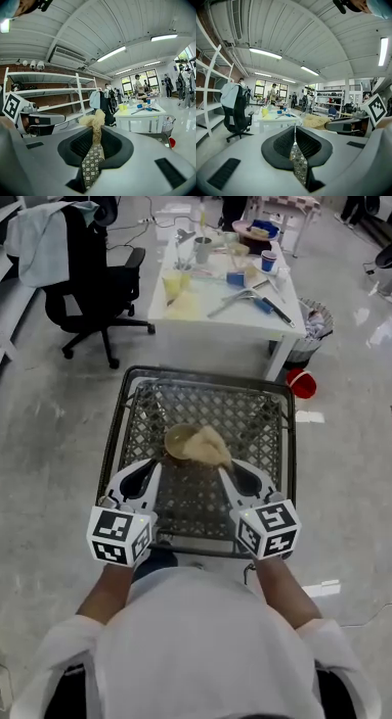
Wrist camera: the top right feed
How far back from the scrubber at x=314, y=122 is the spot at pixel x=338, y=115 along the optical axis?
2.36 metres.

How far back from the spot at pixel x=323, y=113 is the spot at pixel x=291, y=79 along the optical axis?
1.19 metres.

How far back from the spot at pixel x=240, y=98 is the spot at pixel x=260, y=61 along the optical axis?
1.98 metres.

Depth reading at the spot at pixel x=291, y=116?
0.87 metres.

Estimate depth: the spot at pixel x=320, y=127.
0.16 metres.

